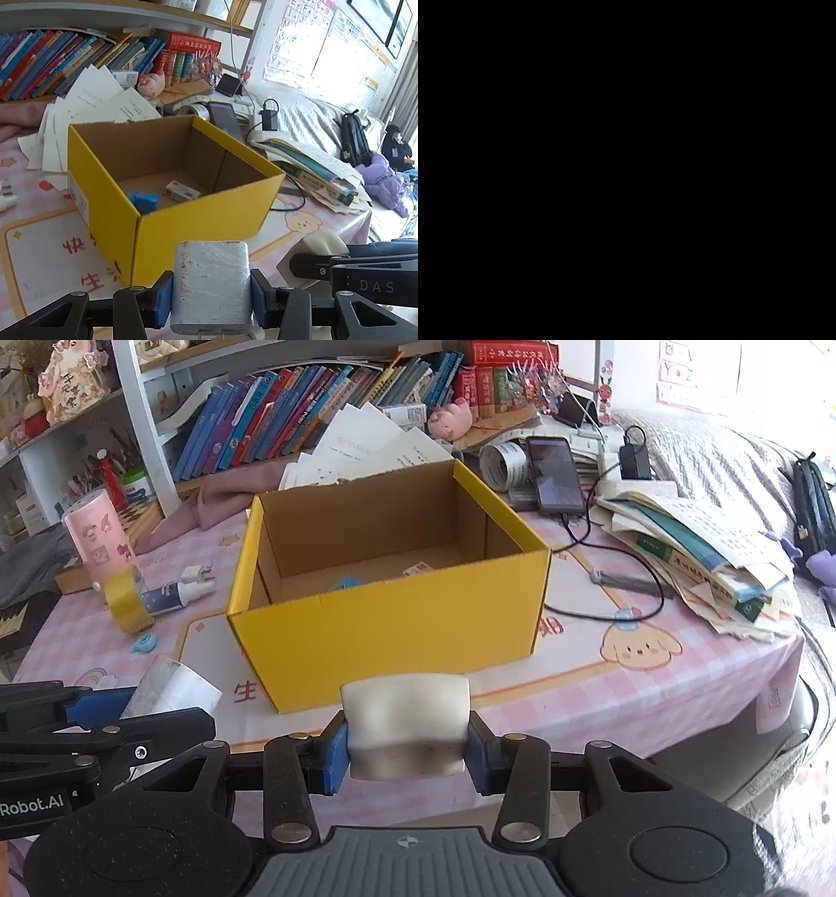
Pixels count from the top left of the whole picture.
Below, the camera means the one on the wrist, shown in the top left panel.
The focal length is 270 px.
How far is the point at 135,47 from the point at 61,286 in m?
0.698

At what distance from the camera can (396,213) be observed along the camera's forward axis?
5.087ft

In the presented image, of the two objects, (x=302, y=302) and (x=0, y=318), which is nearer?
(x=302, y=302)

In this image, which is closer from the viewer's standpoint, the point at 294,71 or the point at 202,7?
the point at 202,7

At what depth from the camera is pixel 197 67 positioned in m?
0.844

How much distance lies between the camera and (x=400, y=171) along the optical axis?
2.362 metres

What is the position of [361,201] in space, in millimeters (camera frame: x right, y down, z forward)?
(413, 73, 654)

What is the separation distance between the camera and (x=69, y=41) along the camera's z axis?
23.80 inches

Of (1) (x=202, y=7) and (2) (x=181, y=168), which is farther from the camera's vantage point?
(1) (x=202, y=7)

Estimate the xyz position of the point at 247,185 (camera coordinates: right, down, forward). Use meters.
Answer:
(0.046, 0.019, 0.316)

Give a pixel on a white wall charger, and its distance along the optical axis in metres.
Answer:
(211, 284), 0.125 metres

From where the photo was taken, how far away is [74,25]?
71.1cm

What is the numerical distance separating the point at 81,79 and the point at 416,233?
2953mm

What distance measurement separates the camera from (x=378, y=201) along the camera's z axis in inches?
61.45

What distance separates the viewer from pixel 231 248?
0.140m

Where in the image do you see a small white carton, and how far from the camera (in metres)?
(182,191), 0.449 metres

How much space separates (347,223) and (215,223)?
388mm

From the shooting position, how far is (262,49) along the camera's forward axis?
132.6cm

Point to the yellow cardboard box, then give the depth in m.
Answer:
[213, 222], 0.307 m

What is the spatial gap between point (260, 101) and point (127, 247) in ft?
2.511
